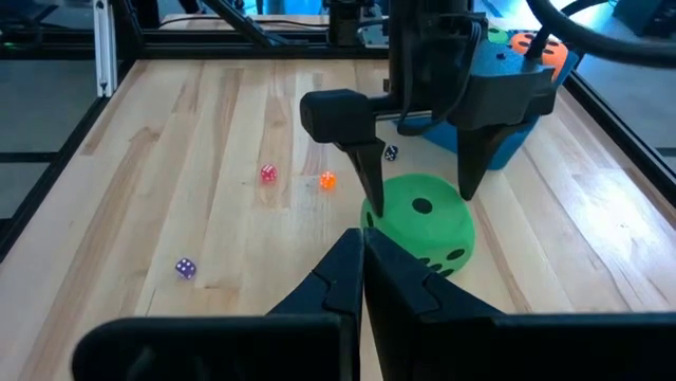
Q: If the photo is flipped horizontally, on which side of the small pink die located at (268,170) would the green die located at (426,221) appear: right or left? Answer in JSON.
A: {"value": "left"}
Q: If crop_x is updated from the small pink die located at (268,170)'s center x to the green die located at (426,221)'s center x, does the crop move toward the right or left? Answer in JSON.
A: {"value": "right"}
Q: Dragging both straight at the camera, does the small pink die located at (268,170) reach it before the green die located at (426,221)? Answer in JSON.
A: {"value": "no"}
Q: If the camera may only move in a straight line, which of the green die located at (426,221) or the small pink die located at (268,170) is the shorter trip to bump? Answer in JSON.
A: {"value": "the green die"}
